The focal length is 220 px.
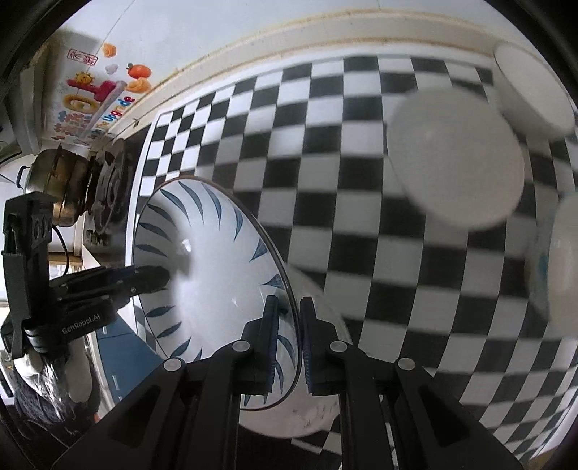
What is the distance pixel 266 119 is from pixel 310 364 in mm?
266

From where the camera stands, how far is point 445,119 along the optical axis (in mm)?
150

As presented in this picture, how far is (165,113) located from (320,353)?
514mm

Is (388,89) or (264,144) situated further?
(264,144)

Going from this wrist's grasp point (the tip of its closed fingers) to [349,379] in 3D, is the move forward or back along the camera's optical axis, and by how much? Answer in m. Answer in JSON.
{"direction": "back", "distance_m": 0.070}

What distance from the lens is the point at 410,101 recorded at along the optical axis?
0.166 metres

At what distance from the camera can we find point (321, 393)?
6.5cm

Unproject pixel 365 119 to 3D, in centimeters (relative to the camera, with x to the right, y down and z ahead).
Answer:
(7.8, -12.9, 18.9)

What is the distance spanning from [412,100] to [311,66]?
0.137 m

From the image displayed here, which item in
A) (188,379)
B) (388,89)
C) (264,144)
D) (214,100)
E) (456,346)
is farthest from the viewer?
(214,100)

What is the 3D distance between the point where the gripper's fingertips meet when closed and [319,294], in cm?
8.4

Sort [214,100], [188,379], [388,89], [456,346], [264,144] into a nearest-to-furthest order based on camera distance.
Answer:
[188,379], [456,346], [388,89], [264,144], [214,100]

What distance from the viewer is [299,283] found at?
0.218m

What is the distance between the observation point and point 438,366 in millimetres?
149

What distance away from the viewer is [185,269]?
18.0 centimetres

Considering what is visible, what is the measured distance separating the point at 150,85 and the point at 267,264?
0.515 metres

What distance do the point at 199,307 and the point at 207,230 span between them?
7.1 cm

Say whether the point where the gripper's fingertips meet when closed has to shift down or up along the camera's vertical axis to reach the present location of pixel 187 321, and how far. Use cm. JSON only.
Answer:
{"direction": "down", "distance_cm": 3.5}

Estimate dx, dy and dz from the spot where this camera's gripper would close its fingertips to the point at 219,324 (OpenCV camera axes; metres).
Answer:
(-0.056, 0.027, 0.035)

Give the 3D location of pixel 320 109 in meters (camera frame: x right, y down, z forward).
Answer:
(0.035, -0.152, 0.211)

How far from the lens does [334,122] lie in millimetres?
204

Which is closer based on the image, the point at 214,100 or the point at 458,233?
the point at 458,233

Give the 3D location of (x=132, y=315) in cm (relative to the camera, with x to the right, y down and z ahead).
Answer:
(-35.3, 15.8, 39.1)

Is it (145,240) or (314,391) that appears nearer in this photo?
(314,391)

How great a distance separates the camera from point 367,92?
0.611 feet

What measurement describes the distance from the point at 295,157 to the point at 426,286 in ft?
0.596

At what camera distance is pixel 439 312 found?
0.155 meters
